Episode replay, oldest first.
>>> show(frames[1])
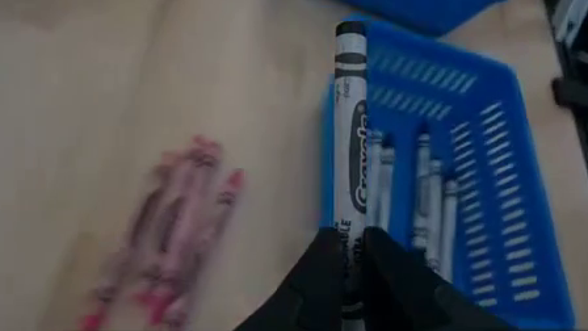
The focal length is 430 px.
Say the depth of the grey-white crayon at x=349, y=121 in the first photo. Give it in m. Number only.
0.101
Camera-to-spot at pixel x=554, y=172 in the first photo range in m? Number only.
0.310
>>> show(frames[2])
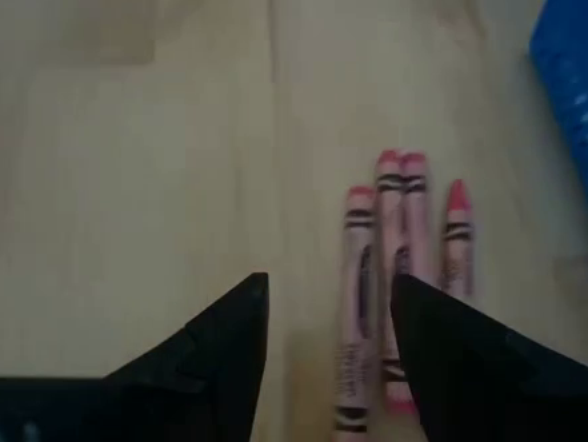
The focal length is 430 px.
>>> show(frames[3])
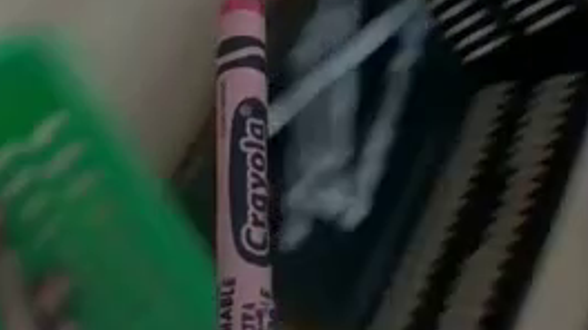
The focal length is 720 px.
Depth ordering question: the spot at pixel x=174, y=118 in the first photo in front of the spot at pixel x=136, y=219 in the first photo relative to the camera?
No.
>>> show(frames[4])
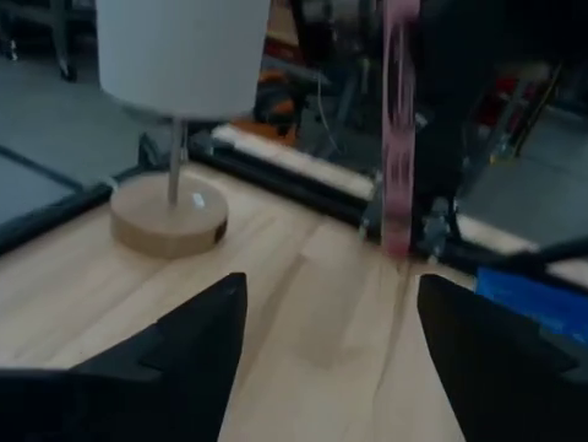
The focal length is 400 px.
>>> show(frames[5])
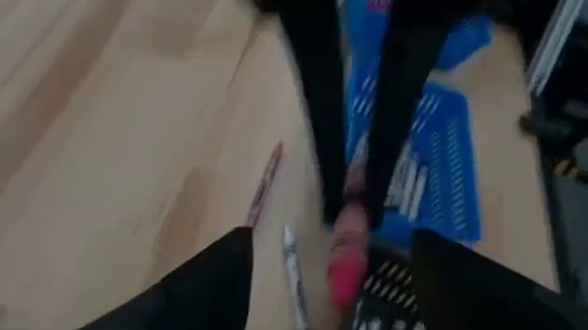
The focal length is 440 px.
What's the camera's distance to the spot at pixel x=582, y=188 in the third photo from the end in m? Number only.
0.351
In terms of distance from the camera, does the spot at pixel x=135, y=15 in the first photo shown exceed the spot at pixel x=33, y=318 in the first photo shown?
Yes.
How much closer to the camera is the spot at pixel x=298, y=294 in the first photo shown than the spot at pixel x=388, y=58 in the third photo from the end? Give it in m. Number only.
0.204
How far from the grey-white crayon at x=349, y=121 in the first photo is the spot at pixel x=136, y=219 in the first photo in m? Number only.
0.134
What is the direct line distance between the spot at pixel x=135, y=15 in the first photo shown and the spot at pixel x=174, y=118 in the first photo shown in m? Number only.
0.072
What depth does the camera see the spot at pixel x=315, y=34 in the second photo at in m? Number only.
0.177
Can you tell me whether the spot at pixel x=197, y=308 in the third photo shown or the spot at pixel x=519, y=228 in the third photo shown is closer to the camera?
spot at pixel x=197, y=308 in the third photo shown
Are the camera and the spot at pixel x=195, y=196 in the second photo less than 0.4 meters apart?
Yes.
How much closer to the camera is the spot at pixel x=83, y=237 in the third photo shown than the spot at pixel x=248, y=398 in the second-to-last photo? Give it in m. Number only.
0.166
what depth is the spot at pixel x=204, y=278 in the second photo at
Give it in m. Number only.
0.139
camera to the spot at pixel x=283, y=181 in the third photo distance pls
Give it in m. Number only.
0.236
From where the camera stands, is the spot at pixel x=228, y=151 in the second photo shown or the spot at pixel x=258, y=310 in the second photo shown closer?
spot at pixel x=258, y=310 in the second photo shown
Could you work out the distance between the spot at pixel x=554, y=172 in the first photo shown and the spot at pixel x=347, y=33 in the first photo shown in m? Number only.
0.278
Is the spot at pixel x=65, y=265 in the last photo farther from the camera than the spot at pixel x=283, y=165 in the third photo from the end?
Yes.
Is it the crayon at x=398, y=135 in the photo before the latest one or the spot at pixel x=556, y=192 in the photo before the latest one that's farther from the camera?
spot at pixel x=556, y=192 in the photo before the latest one
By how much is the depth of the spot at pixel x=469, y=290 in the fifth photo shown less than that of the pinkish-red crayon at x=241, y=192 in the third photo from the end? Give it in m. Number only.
0.025
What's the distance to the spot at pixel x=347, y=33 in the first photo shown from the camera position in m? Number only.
0.104
